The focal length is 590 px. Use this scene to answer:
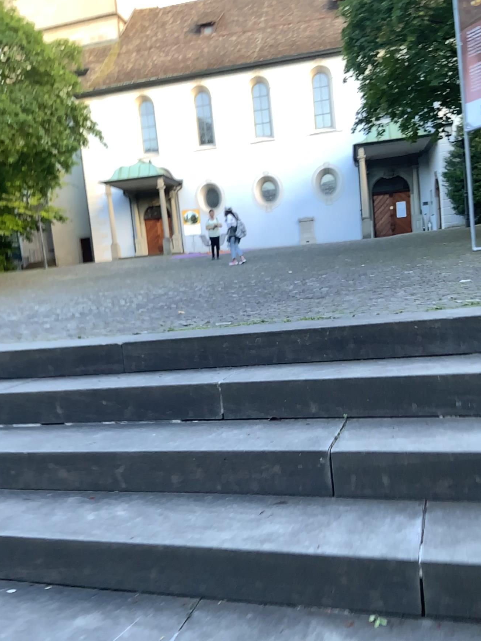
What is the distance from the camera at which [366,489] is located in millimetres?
1685

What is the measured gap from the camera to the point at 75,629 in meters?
1.48

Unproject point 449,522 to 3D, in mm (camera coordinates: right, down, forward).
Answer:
(539, 522, 1511)

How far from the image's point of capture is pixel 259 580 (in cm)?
148

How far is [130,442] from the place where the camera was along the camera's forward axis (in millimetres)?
2011

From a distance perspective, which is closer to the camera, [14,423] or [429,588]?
[429,588]

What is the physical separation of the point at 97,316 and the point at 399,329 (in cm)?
276

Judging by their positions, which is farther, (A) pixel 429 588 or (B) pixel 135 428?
(B) pixel 135 428

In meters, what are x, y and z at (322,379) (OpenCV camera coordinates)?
(0.29, 0.21, 2.09)

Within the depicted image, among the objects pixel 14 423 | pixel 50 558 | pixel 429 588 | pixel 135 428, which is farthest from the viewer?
pixel 14 423

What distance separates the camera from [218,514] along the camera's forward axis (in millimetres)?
1722

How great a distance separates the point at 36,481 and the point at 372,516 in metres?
1.19

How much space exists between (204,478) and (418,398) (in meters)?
0.75

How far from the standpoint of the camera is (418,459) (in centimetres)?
164

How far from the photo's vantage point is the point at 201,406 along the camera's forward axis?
223 cm

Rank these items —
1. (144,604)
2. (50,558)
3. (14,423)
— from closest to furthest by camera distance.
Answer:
(144,604), (50,558), (14,423)

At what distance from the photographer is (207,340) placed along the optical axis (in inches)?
101

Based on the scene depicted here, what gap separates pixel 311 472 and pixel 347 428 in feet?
0.83

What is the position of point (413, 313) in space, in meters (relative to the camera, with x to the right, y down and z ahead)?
(0.71, -0.03, 2.40)

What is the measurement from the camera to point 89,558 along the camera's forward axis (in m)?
1.67

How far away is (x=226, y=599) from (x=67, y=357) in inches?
64.2

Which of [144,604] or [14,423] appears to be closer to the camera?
[144,604]

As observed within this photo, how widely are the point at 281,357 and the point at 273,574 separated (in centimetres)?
105
